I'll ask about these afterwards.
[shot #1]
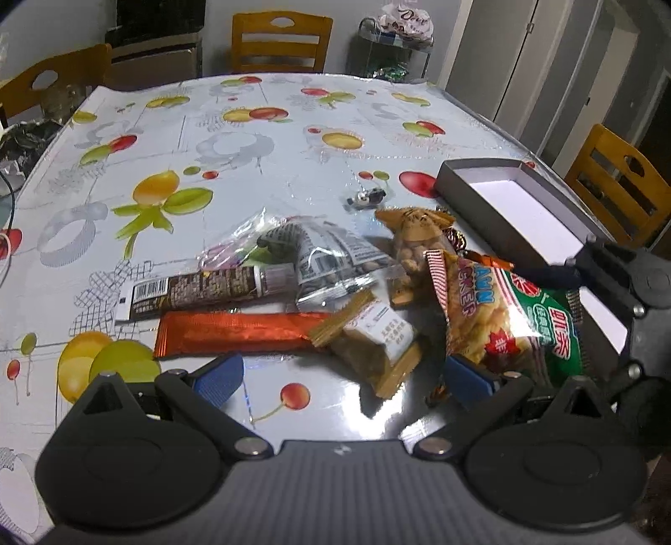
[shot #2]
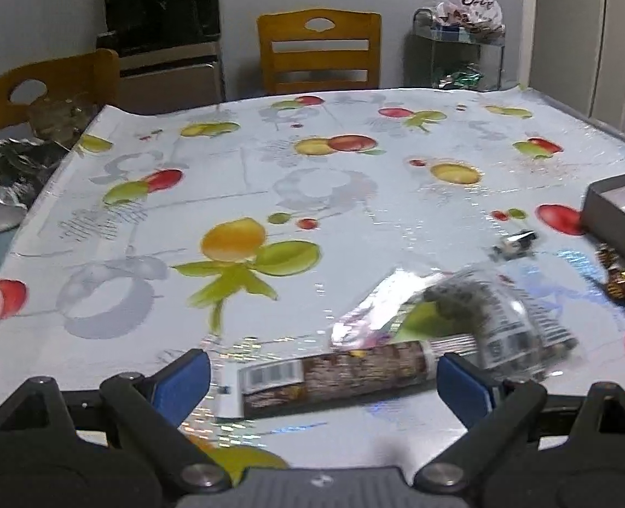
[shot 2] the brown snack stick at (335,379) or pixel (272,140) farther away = pixel (272,140)
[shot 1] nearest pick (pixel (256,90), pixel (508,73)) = pixel (256,90)
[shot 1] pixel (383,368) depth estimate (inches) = 6.6
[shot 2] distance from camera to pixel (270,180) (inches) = 15.9
